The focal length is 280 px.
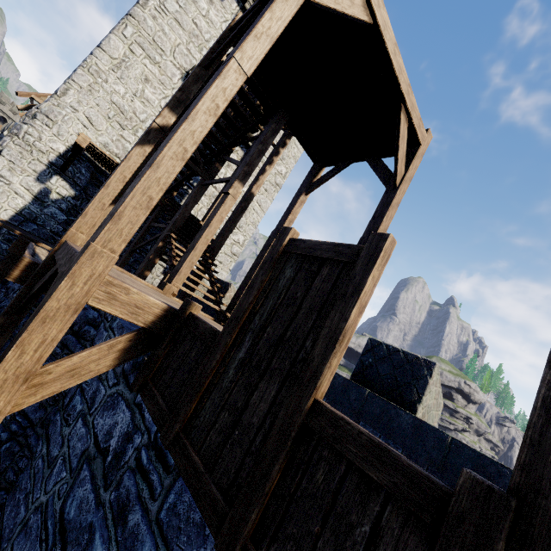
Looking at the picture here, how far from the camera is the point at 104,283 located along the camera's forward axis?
269 cm

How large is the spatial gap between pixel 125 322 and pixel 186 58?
12.7m

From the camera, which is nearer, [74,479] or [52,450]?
[74,479]

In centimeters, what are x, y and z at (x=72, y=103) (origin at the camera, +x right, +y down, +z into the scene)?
(-716, -606, 973)

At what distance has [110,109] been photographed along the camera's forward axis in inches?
413

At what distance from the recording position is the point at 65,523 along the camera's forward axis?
2693mm

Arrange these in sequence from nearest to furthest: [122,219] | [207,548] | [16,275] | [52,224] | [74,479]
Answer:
1. [207,548]
2. [122,219]
3. [74,479]
4. [16,275]
5. [52,224]

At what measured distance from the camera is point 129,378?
11.1ft

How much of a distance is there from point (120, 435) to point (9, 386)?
1.10 meters

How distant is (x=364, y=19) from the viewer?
14.4ft

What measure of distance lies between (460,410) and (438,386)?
282 ft

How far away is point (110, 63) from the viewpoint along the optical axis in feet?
34.2

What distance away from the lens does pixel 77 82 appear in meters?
9.95

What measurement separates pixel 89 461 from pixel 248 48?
4.96 meters

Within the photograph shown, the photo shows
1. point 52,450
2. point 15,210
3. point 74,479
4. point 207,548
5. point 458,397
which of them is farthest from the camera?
point 458,397

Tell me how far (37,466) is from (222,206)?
547 centimetres

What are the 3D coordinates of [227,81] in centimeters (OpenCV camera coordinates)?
(-54, -220, 312)

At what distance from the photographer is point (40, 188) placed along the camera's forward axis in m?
9.30

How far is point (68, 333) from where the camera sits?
5051 mm

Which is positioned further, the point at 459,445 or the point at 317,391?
the point at 459,445

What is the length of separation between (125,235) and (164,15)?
13.6m

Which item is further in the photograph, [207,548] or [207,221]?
[207,221]

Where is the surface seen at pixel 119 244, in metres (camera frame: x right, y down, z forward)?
(-1.54, -0.31, 2.72)
